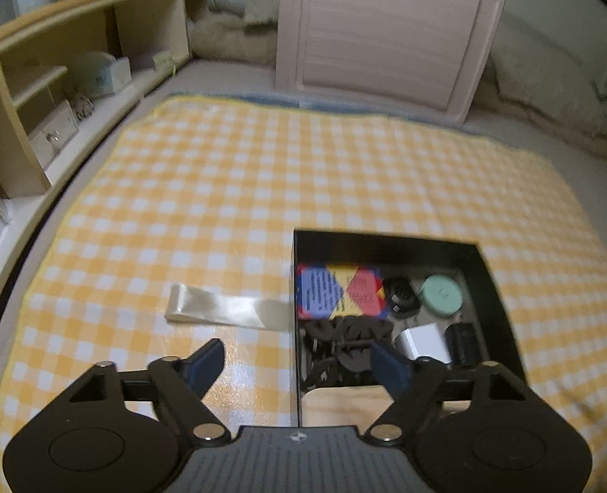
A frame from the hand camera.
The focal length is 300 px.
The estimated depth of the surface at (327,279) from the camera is 0.29 m.
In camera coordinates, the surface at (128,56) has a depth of 0.74 m.
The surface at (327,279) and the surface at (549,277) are 0.36 m apart.
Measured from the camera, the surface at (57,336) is 0.22 m away.
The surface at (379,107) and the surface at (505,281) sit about 0.54 m from each other.
